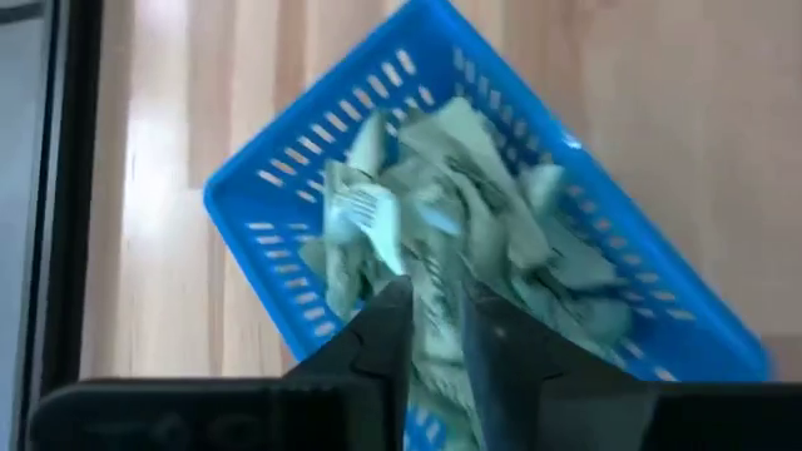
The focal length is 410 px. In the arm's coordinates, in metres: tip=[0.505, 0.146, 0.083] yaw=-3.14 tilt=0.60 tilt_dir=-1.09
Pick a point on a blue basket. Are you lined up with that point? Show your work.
Blue basket: at (251, 188)
Going straight down, the gripper lands at: (452, 300)
Error right in the picture ~ -0.078 m
Error up in the picture ~ 0.042 m
Picture right, in the arm's axes = (cos(yaw), sin(yaw)) = (cos(-3.14), sin(-3.14)) = (-1.000, -0.002)
Picture up, in the arm's axes = (-sin(yaw), cos(yaw)) = (0.002, -1.000)
Move = error right * picture right + error up * picture up = -0.078 * (-1.000, -0.002) + 0.042 * (0.002, -1.000) = (0.078, -0.042) m
Target = tip + move = (0.505, 0.146) + (0.078, -0.042) = (0.583, 0.104) m
Distance to move = sqrt(0.078**2 + (-0.042)**2) = 0.089 m
Lined up (within 0.02 m)? 0.089 >= 0.02, so no
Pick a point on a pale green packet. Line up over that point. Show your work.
Pale green packet: at (436, 363)
Going straight down, the gripper lands at: (452, 300)
Error right in the picture ~ -0.008 m
Error up in the picture ~ -0.021 m
Picture right, in the arm's axes = (cos(yaw), sin(yaw)) = (cos(-3.14), sin(-3.14)) = (-1.000, -0.002)
Picture up, in the arm's axes = (-sin(yaw), cos(yaw)) = (0.002, -1.000)
Move = error right * picture right + error up * picture up = -0.008 * (-1.000, -0.002) + (-0.021) * (0.002, -1.000) = (0.008, 0.021) m
Target = tip + move = (0.505, 0.146) + (0.008, 0.021) = (0.513, 0.167) m
Distance to move = sqrt(0.008**2 + 0.021**2) = 0.022 m
Lined up to begin with (within 0.02 m)? 0.022 >= 0.02, so no
